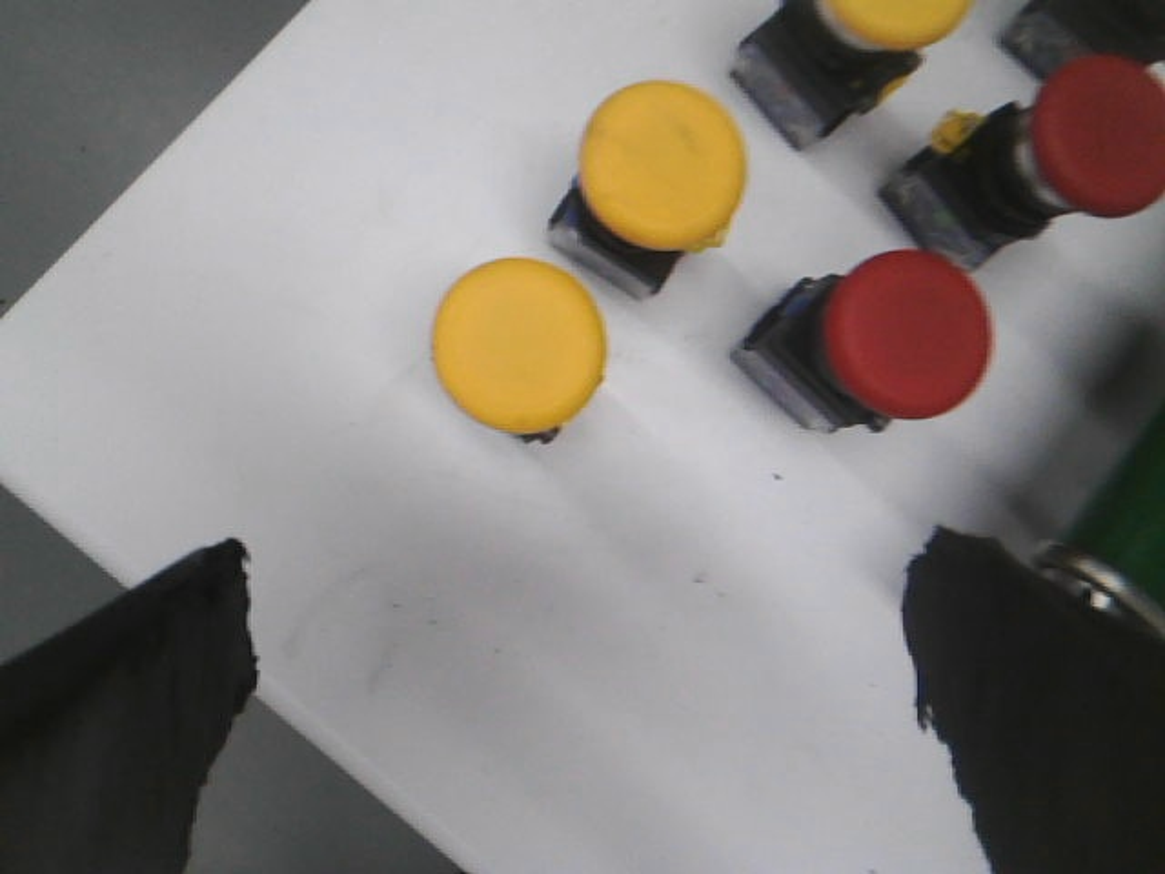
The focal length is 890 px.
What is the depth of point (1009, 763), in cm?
8.4
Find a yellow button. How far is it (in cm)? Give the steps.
Position in the image: (661, 162)
Edge pixels: (662, 82), (662, 250)
Apparent span = 250 − 82 = 168 px
Real span ≈ 3.7 cm
Distance from the camera = focal length × real span / apparent span = 890 × 3.7 / 168 = 19.6 cm
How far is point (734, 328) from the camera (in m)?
0.271
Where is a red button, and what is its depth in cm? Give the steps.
Position in the image: (903, 323)
Edge pixels: (823, 334), (991, 334)
Apparent span = 991 − 823 = 168 px
Real span ≈ 3.7 cm
Distance from the camera = focal length × real span / apparent span = 890 × 3.7 / 168 = 19.6 cm
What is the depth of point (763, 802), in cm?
26.2
